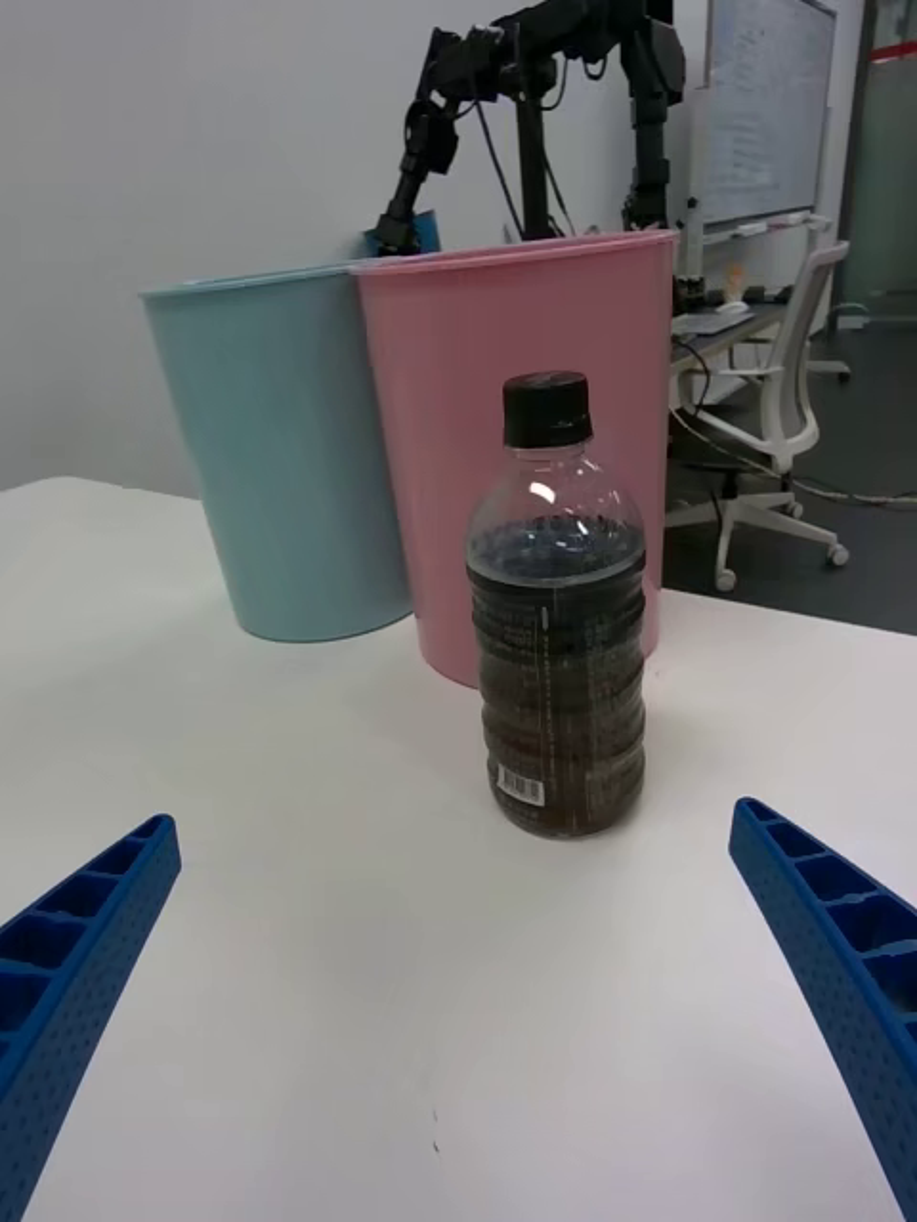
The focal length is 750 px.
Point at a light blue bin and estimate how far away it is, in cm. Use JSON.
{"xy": [277, 451], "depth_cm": 43.4}
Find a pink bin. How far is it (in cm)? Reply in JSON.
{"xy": [444, 421], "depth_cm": 35.3}
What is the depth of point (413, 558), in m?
0.420
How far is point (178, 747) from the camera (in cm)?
40.4
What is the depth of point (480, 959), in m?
0.266
